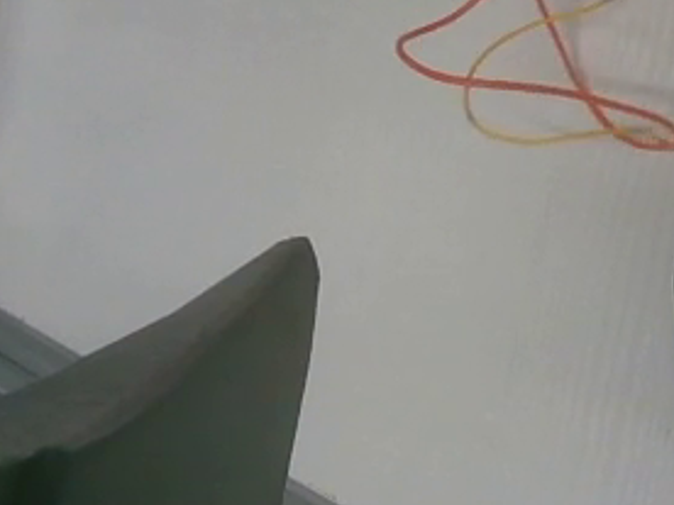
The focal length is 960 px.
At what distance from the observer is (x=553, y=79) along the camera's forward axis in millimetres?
283

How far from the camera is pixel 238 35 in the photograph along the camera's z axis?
384 millimetres

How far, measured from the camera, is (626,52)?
265 mm

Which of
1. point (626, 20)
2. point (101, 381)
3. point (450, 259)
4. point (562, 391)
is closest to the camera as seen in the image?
point (101, 381)

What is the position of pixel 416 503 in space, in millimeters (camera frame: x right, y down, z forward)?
(27, 85, 334)

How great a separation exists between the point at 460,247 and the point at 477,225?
1.0 centimetres

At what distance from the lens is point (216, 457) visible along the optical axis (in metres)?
0.10

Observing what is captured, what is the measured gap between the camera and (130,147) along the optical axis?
0.44 m

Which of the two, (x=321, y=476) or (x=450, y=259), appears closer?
(x=450, y=259)

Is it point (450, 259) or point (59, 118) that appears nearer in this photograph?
point (450, 259)

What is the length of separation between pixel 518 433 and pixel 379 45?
141 millimetres

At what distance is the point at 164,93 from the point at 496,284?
186 millimetres

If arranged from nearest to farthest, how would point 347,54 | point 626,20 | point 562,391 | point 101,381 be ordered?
point 101,381 < point 626,20 < point 562,391 < point 347,54

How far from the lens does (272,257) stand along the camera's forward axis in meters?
0.14

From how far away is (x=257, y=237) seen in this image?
38.2 cm

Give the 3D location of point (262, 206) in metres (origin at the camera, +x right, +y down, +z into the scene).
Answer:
(-0.029, -0.019, 0.379)

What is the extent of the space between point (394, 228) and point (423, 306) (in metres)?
0.03

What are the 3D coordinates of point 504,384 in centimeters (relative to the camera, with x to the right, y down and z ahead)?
(5.3, 4.2, 30.5)

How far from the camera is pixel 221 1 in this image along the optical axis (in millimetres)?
390

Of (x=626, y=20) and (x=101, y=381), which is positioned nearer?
(x=101, y=381)

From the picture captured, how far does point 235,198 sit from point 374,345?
9.0 cm

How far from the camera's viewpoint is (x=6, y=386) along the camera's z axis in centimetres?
51.6

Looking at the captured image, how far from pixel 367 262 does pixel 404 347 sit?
0.109ft
